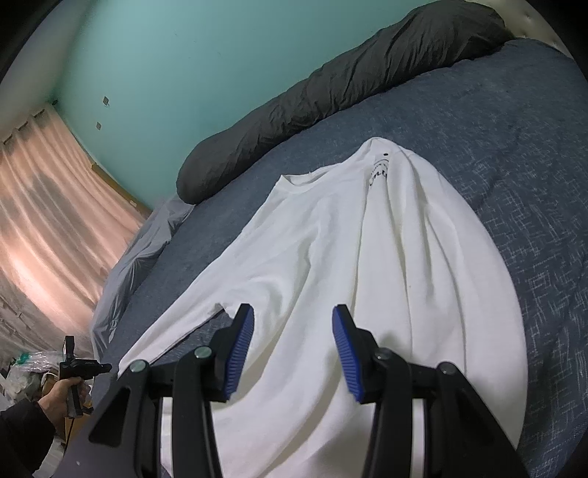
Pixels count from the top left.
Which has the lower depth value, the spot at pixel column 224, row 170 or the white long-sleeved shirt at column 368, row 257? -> The white long-sleeved shirt at column 368, row 257
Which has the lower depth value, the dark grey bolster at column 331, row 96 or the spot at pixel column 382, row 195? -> The spot at pixel column 382, row 195
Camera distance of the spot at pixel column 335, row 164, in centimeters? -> 41.1 cm
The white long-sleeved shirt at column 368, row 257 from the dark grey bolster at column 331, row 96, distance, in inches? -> 29.9 in
